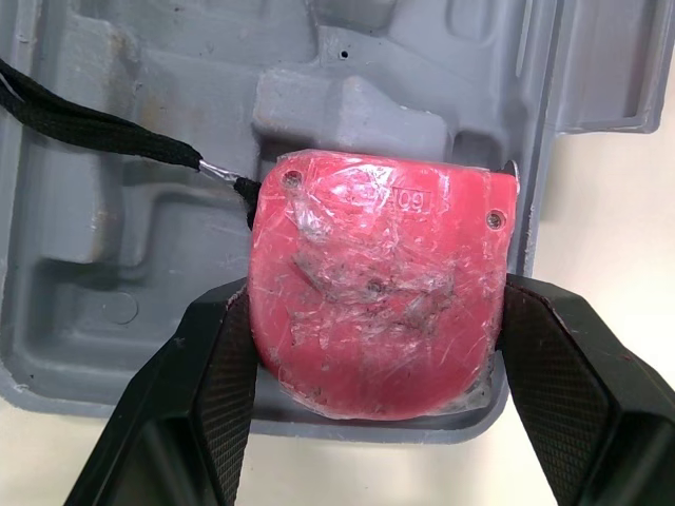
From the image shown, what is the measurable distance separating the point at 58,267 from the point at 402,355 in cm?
8.0

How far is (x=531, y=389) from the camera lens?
0.080m

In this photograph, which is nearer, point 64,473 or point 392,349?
point 392,349

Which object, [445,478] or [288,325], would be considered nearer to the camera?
[288,325]

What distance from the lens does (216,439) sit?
2.56 inches

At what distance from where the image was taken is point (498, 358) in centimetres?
10.0

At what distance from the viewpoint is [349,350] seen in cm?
8.4

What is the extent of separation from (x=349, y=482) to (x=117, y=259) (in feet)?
0.290

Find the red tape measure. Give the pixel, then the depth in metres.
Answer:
[379, 285], 0.085 metres

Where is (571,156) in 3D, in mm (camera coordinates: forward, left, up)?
(127, -72, 30)

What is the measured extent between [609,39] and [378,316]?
0.088 m

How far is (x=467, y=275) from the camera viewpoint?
87 mm

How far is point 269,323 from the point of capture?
0.084 metres

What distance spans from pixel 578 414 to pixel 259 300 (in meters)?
0.060

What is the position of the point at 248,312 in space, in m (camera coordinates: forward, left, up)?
(0.089, 0.019, -0.013)

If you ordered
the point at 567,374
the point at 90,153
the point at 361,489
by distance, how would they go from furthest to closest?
the point at 361,489 > the point at 90,153 > the point at 567,374

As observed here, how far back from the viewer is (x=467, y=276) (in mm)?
87

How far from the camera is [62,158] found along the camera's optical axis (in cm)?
8.9
